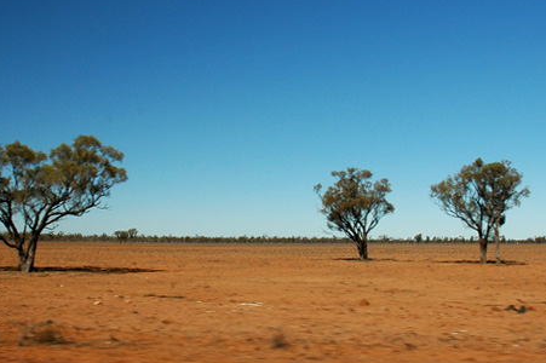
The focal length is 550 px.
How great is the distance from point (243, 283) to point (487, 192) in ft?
109

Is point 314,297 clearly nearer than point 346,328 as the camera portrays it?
No

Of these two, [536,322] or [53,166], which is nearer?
[536,322]

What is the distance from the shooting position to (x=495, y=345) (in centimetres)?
1192

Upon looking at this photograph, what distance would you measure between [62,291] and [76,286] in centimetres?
253

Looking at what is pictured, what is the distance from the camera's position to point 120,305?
58.3 ft

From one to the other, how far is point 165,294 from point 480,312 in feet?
37.9

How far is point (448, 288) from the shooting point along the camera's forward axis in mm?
25788

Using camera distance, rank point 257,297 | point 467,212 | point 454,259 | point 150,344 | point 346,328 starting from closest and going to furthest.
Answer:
point 150,344
point 346,328
point 257,297
point 467,212
point 454,259

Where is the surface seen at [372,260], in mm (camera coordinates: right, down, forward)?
(10364, 8328, 57739)

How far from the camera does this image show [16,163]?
3260 cm

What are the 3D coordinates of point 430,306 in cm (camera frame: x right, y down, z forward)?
(524, 419, 1846)

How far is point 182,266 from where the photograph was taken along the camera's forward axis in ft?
145

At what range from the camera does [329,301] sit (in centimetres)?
1974

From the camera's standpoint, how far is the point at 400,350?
37.0 ft

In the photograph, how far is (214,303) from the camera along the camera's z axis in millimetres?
18768

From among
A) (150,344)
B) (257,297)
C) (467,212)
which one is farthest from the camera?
(467,212)

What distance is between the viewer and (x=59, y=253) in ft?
227

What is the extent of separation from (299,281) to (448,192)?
29.5 m

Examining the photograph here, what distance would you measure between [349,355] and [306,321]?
4330 mm

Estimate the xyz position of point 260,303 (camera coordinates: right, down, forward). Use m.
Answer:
(-0.43, 4.24, 19.01)

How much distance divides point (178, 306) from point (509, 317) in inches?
394

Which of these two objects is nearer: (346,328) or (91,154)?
(346,328)
